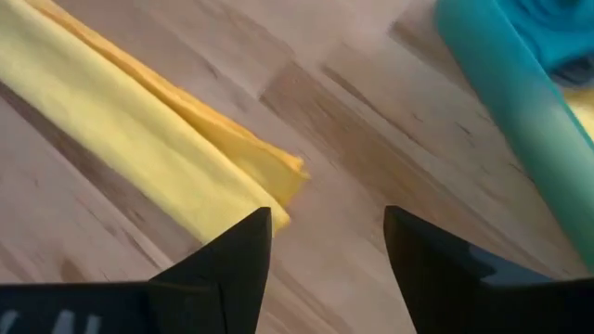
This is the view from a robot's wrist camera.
How far left or right of the fingertips is the yellow towel at (211,173) in millimetres? Positive means right.
Answer: -77
How far forward of the tool tip is the yellow towel at (211,173), along the tool axis in millimetres?
Answer: 108
I want to know the distance between the gripper fingertips and the translucent teal tray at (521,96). Give it in millimetres.
Answer: 130
